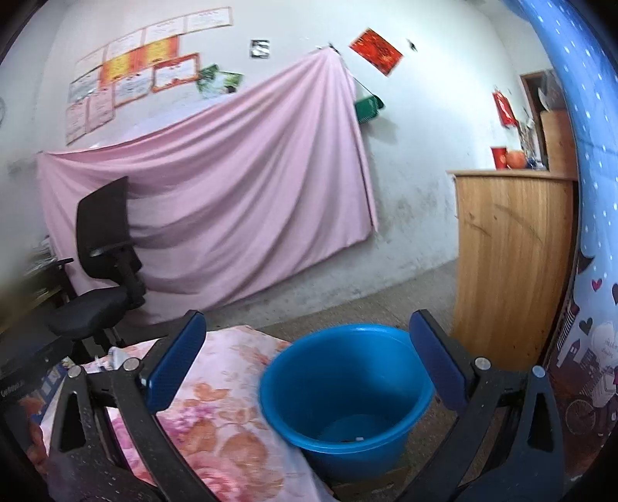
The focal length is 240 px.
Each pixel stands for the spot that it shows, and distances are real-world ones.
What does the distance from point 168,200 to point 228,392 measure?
1.027 m

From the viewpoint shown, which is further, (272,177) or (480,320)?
(272,177)

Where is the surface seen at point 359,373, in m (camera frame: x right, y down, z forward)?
(0.115, 0.271, 0.439)

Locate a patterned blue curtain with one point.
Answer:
(595,232)

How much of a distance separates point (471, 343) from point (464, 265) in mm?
300

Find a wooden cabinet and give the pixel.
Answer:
(510, 267)

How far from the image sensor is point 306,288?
133.4 cm

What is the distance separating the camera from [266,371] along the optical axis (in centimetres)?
35.4

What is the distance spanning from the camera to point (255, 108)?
3.373 ft

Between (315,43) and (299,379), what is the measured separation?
1636 millimetres

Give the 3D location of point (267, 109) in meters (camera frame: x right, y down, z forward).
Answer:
(-0.190, -0.689, 1.053)

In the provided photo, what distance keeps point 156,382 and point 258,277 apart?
1.145 m

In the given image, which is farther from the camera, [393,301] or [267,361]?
[393,301]

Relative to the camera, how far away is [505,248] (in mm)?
482

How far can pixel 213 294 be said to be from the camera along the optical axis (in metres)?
1.127

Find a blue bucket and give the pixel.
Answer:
(346, 386)

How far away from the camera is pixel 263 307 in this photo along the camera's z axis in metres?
1.289

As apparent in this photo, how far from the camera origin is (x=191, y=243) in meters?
1.075

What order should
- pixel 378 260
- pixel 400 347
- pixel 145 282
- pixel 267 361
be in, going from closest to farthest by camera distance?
pixel 400 347, pixel 267 361, pixel 145 282, pixel 378 260

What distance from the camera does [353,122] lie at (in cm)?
113.6
